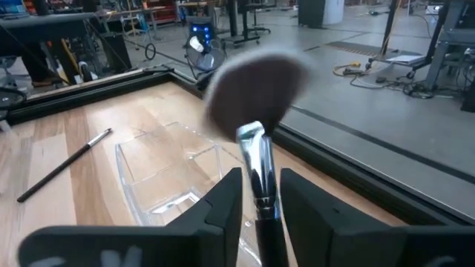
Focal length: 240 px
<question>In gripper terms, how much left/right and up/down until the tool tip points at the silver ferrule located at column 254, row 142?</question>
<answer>3 mm to the left and 17 mm up</answer>
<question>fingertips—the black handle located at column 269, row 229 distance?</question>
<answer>24 mm</answer>
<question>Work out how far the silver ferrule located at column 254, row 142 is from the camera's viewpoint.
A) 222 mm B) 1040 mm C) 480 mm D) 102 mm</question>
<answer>D)</answer>
